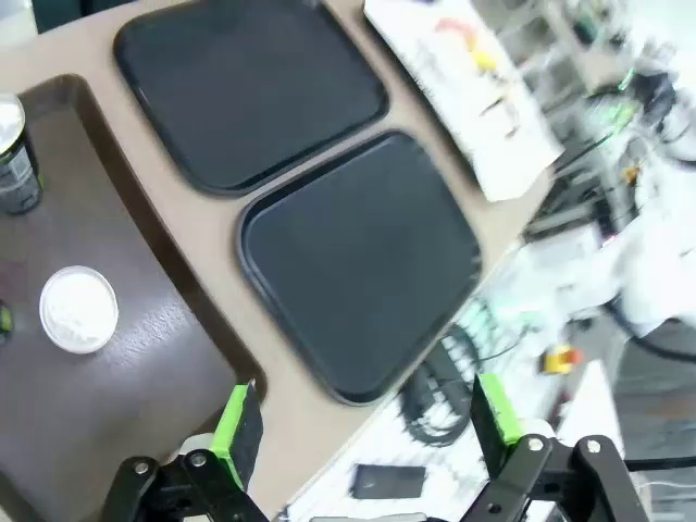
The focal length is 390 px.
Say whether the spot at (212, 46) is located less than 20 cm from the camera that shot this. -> no
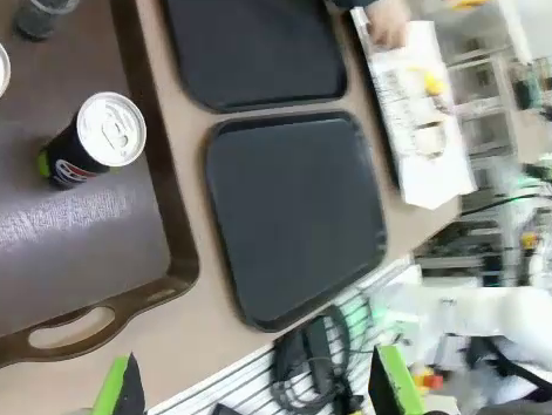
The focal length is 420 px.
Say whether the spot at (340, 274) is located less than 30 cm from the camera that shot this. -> no
